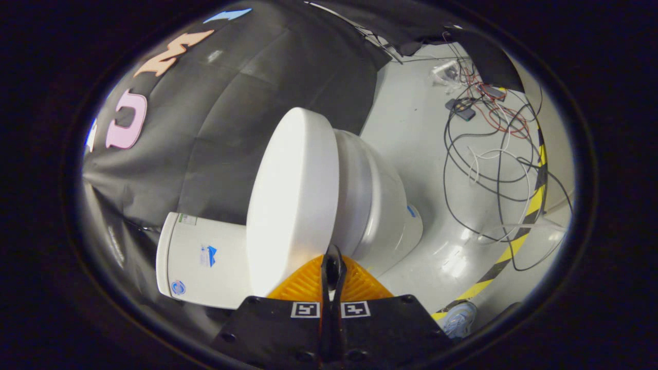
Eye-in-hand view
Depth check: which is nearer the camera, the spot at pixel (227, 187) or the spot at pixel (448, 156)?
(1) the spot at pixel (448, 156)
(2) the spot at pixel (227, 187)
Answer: (1)
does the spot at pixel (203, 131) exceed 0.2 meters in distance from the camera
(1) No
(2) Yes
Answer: (2)
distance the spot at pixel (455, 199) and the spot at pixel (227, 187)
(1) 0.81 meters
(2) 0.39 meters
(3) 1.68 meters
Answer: (1)
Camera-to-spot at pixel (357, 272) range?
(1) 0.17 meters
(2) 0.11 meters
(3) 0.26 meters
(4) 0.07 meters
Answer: (2)
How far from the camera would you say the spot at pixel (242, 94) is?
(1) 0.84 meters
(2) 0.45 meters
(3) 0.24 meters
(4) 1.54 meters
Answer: (2)
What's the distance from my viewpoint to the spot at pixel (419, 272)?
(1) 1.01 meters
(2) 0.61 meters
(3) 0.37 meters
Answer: (3)
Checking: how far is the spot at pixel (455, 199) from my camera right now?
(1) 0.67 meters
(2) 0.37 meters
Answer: (2)
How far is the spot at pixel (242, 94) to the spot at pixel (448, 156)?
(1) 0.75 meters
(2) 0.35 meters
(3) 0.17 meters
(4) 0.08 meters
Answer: (1)
